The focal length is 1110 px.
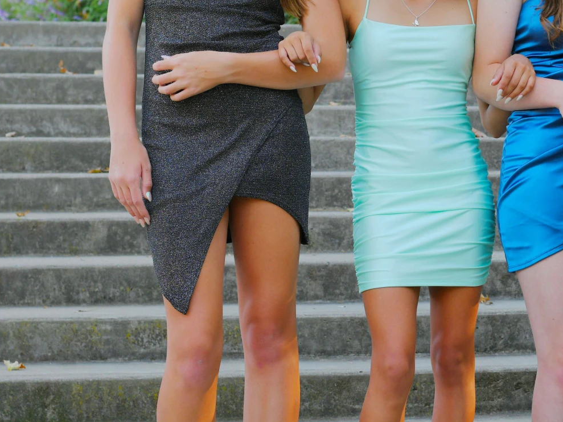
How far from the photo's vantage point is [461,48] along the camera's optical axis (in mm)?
2698

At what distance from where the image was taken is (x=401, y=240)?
262cm

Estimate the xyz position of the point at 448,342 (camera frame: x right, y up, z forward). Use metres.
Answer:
(0.40, -0.31, 2.64)

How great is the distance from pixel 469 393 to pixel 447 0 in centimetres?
98

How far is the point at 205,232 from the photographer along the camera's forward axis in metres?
2.59

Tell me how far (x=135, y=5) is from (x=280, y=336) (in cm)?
86

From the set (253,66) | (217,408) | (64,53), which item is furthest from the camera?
(64,53)

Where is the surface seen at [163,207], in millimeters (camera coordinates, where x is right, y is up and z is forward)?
(-272, 9, 2624)

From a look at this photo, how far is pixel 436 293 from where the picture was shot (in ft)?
8.72

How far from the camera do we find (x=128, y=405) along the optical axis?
3.46 m

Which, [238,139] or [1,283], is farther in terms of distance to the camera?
[1,283]

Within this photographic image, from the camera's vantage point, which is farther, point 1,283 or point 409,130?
point 1,283

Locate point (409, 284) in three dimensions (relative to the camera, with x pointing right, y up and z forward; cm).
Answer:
(30, -17, 261)

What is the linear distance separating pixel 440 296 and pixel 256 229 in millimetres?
468

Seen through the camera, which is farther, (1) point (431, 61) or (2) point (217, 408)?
(2) point (217, 408)

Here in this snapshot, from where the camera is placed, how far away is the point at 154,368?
359cm

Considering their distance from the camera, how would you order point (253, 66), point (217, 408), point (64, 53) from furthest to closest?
point (64, 53), point (217, 408), point (253, 66)

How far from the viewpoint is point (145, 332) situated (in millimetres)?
3703

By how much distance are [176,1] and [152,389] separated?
132cm

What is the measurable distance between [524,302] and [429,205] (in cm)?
133

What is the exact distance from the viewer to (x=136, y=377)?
347 cm

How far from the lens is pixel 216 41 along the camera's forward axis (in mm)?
2623

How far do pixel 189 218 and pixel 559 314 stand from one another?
89 centimetres
